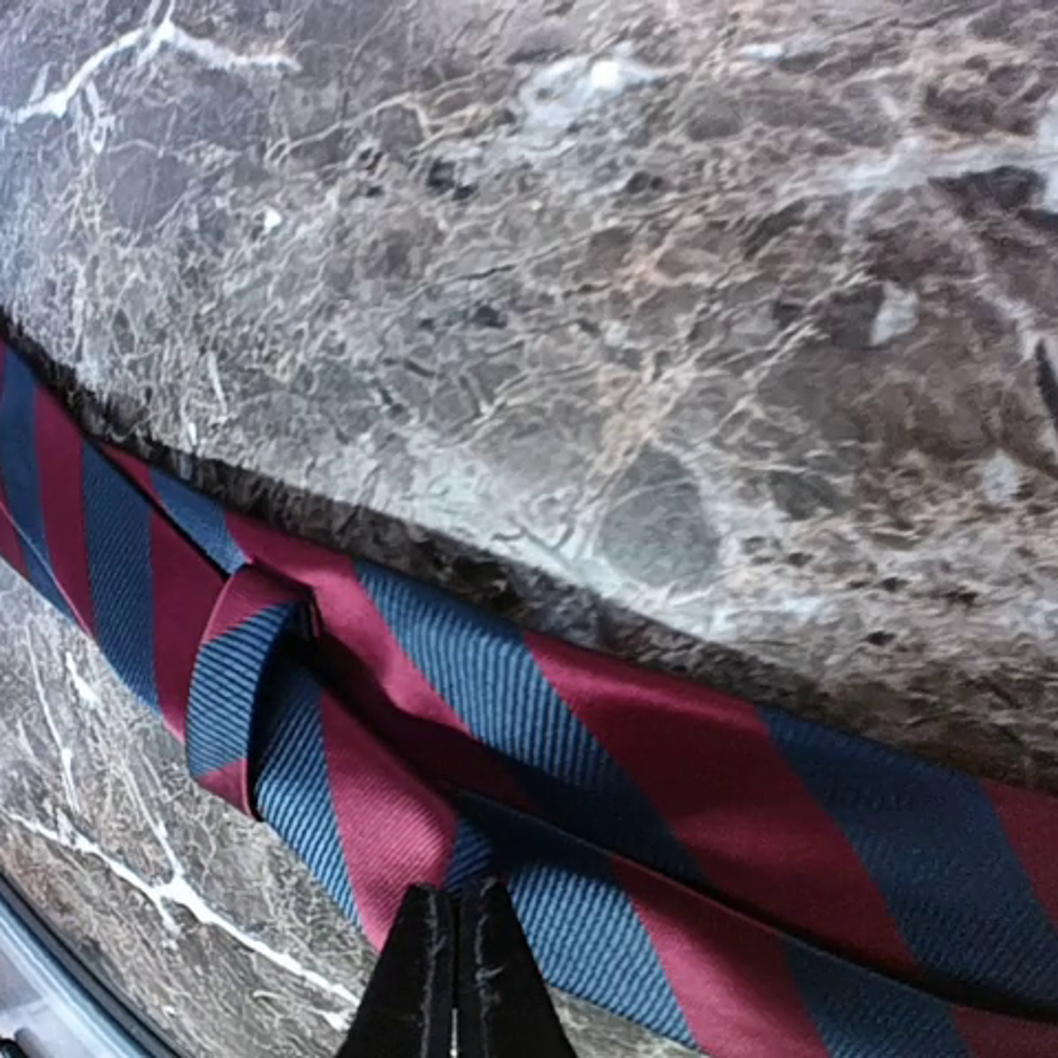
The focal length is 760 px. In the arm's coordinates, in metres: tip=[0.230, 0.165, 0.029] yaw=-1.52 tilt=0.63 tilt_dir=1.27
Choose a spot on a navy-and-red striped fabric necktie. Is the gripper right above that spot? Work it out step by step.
Navy-and-red striped fabric necktie: pixel (752, 880)
Where the gripper would land: (498, 870)
Offset right in the image ≈ 0.035 m
Offset up in the image ≈ 0.008 m
Image right, in the arm's axes = (cos(yaw), sin(yaw)) = (cos(-1.52), sin(-1.52)) = (0.051, -0.999)
Image up, in the arm's axes = (-sin(yaw), cos(yaw)) = (0.999, 0.051)
Move = offset right · image right + offset up · image up = 0.035 · (0.051, -0.999) + 0.008 · (0.999, 0.051) = (0.010, -0.035) m
New position = tip + move = (0.230, 0.165) + (0.010, -0.035) = (0.240, 0.130) m
Length of the move = √(0.010² + (-0.035)²) = 0.036 m
Lined up (within 0.02 m)? 0.036 ≥ 0.02, so no
